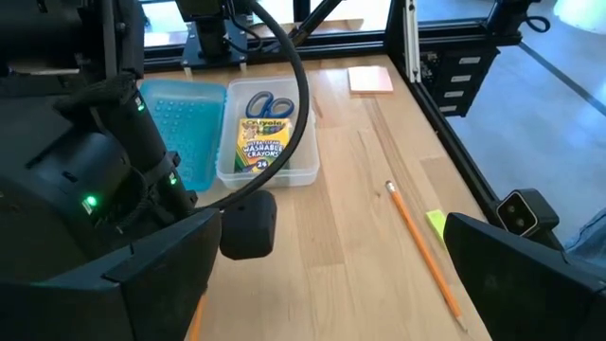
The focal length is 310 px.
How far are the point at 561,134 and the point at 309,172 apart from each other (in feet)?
6.239

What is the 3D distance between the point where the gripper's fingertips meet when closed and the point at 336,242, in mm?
258

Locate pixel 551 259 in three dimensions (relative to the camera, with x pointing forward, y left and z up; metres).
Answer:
(0.070, -0.057, -0.020)

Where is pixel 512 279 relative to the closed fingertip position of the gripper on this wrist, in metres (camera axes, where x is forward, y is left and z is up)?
(-0.034, -0.042, -0.008)

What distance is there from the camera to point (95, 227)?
0.440 feet

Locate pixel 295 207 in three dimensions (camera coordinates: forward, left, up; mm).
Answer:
(391, 13, -44)

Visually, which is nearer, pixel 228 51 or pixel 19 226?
pixel 19 226

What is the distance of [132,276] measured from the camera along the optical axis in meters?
0.062

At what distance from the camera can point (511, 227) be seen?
0.346 m

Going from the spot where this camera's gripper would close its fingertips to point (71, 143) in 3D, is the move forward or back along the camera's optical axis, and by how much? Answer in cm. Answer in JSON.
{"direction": "forward", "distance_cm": 2.4}

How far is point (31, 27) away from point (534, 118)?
2.182 metres

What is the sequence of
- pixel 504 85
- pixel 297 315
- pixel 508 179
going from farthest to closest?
pixel 504 85 > pixel 508 179 > pixel 297 315

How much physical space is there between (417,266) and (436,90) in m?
0.508

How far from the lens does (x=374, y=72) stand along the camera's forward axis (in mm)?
585

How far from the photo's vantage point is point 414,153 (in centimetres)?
45.3

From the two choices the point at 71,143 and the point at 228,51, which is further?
the point at 228,51

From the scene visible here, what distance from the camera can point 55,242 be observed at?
13.0cm

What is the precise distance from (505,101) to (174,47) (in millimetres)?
1944

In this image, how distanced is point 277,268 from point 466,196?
0.261 m

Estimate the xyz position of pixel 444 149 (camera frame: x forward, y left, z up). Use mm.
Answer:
(464, -211, 37)

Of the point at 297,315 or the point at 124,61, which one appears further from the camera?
the point at 297,315

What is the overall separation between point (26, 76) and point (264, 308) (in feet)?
0.866

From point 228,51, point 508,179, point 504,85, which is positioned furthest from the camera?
point 504,85

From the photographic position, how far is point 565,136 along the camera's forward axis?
5.412 ft

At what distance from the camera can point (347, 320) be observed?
303mm

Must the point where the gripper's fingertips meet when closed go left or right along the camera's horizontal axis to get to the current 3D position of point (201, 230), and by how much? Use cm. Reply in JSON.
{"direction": "left", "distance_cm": 4.1}

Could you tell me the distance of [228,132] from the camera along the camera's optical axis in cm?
45.8
